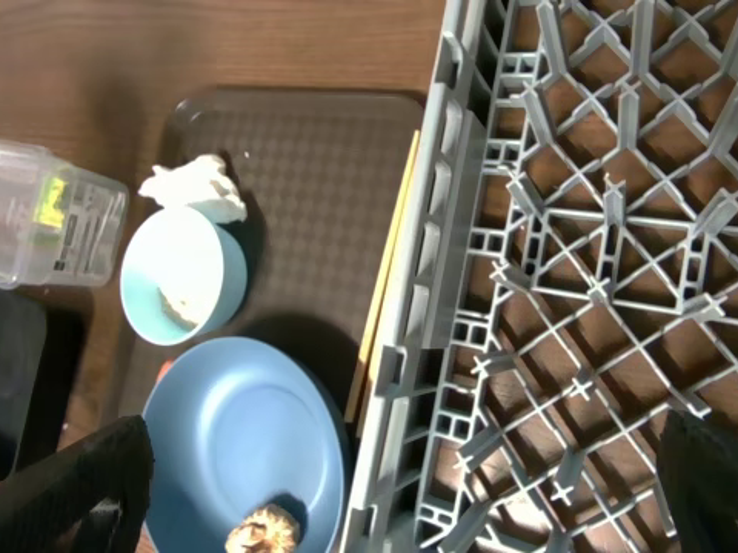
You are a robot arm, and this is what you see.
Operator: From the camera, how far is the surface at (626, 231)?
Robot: 31.1 centimetres.
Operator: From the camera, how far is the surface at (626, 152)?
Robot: 32.1 centimetres.
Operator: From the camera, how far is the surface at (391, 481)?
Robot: 31.6 centimetres.
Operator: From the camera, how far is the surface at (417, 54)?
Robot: 41.4 centimetres.
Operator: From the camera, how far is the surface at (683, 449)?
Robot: 7.8 centimetres.
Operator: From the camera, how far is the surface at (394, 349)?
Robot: 29.4 centimetres.
